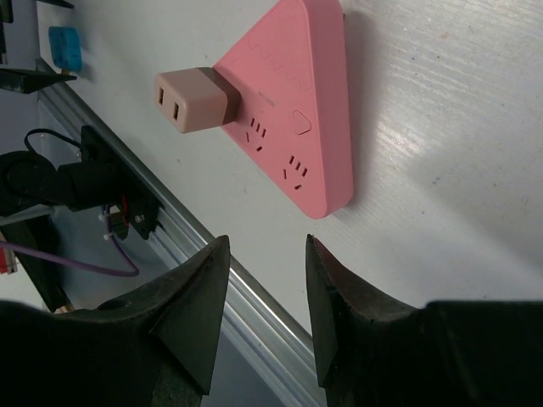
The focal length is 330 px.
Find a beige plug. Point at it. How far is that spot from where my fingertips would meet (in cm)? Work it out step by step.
Where the fingertips would meet: pixel (266, 243), depth ≈ 14.9 cm
Beige plug: pixel (197, 99), depth ≈ 21.2 cm
Forward = object depth - fingertip depth = 21.2 - 14.9 = 6.3 cm
Right of the fingertips ≈ -4.6 cm
Down from the fingertips ≈ -8.4 cm
Distance = √(forward² + right² + down²) = √(6.3² + (-4.6)² + (-8.4)²) = 11.5 cm
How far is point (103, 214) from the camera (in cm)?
53.5
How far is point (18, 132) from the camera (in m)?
0.62
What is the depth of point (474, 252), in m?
0.19
